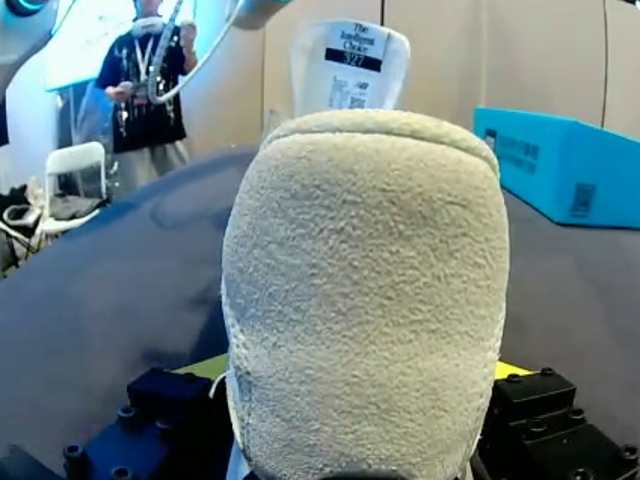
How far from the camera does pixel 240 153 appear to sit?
2.512 ft

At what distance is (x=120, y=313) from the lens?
0.189 metres

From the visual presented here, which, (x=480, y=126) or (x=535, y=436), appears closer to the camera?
(x=535, y=436)

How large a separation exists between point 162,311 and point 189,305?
20 millimetres

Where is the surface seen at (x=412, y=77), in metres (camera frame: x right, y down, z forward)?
(0.470, -0.857, 1.464)

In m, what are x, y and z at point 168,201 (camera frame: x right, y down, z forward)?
(-0.219, -0.054, 0.417)

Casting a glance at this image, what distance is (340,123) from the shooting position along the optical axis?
6.3 cm

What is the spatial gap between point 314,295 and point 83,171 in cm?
216.4

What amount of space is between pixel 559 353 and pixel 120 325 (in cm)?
28.0

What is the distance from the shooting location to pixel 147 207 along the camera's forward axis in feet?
1.304

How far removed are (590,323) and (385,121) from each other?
0.727 ft

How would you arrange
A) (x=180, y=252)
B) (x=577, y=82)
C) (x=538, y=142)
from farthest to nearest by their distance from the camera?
(x=577, y=82)
(x=538, y=142)
(x=180, y=252)

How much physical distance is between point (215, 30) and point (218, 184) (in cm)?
171.3

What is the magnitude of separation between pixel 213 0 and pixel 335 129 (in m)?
2.167

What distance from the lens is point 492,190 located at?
6.0 cm

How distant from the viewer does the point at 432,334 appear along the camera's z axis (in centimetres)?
5.7

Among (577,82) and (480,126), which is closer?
(480,126)

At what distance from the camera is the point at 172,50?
122.9 cm

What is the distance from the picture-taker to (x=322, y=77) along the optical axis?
16.6 cm

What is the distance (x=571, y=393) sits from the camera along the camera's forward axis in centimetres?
5.6

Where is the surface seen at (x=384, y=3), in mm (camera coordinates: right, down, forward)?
(296, -1223, 1287)

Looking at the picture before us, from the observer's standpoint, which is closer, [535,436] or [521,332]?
[535,436]

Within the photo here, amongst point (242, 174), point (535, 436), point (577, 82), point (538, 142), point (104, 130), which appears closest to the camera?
point (535, 436)
